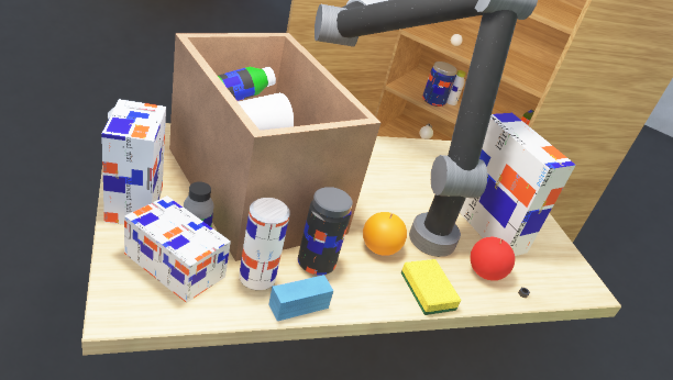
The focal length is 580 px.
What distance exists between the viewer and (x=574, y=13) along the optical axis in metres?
1.800

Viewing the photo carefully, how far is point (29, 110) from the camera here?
2250mm

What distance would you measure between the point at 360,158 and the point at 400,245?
0.160m

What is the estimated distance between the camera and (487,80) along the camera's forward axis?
83.5cm

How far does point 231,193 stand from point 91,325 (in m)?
0.245

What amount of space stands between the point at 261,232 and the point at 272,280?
0.325 feet

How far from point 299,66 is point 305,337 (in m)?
0.453

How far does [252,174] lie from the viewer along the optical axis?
77.4 cm

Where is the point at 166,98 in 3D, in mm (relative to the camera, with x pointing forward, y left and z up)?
(2530, 728, 394)

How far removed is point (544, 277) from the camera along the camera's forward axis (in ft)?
3.234

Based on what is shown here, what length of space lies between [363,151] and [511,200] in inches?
11.32

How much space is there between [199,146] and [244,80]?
0.125 m

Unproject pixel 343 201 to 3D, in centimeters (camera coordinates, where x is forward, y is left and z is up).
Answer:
(81.9, -1.0, -1.6)

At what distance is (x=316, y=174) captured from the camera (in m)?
0.837

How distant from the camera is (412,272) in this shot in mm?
888

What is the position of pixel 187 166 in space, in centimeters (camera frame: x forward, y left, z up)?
(98.3, 24.9, 4.0)

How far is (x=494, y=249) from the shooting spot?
0.912 m

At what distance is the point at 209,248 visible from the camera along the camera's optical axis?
774mm
